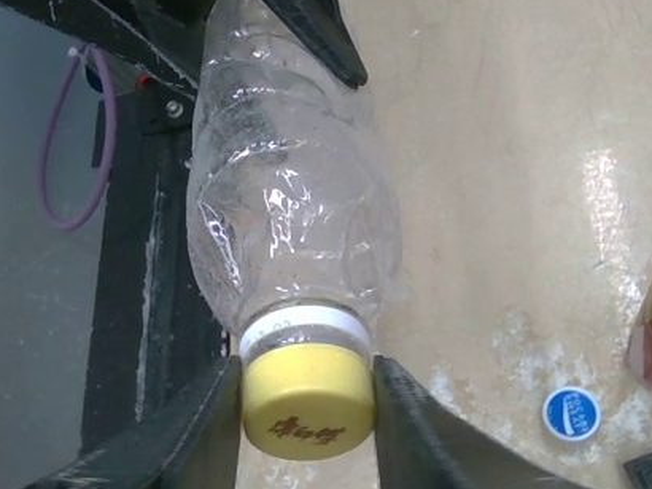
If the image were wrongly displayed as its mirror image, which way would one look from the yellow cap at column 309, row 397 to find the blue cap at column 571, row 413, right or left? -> Left
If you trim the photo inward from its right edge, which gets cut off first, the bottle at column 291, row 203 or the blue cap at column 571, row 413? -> The blue cap
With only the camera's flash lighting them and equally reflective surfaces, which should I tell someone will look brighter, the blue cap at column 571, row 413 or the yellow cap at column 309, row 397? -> The yellow cap
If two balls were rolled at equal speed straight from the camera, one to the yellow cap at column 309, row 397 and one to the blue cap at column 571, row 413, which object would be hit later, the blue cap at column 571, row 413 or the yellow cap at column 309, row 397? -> The blue cap
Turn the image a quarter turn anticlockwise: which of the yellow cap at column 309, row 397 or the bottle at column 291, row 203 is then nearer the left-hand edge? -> The bottle
